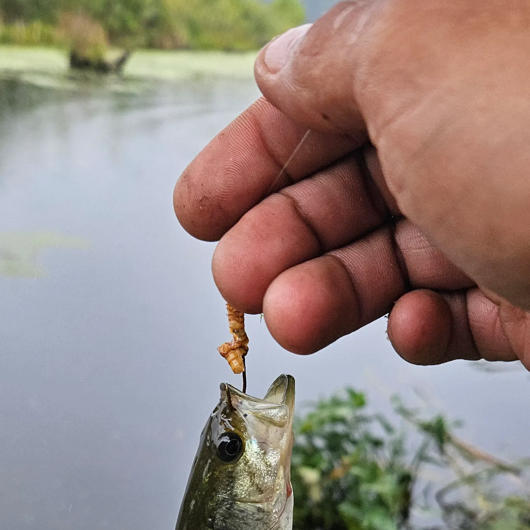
How far does the waxworm on hook located at x=236, y=344 lie from the point of view of this shot?
[a] 196mm [b] 91mm
a

How far does pixel x=263, y=140 lie from the point of view of this shot?
[a] 146mm [b] 214mm
b

How far does pixel x=488, y=332 lie from the point of view of this shot?
[a] 223mm [b] 122mm
a

How far does pixel x=317, y=332 lie from the point of view of this shot?
[a] 97mm [b] 389mm [c] 194mm [d] 48mm
c

How far does pixel x=524, y=258 lie from the point of view of this shot?
[a] 218mm [b] 149mm
b

